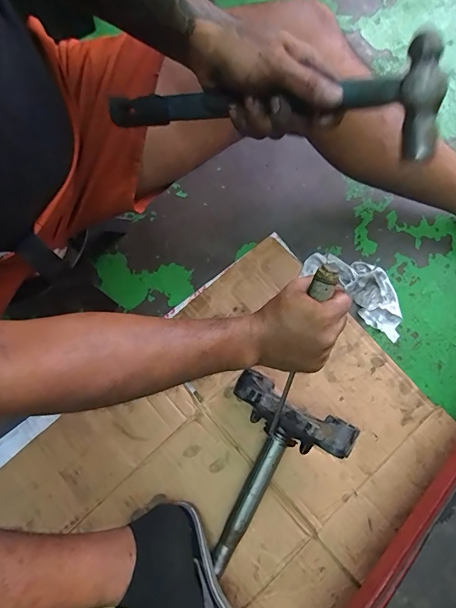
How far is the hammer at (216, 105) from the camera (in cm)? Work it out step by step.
Opposite edges: (111, 120), (444, 45)
True size across the view ≈ 30.3 cm
Apparent size = sqrt((444 - 111)^2 + (120 - 45)^2) = 341 px
Focal length ≈ 380 px
Distance = focal length * true size / apparent size = 380 * 30.3 / 341 = 33.8 cm
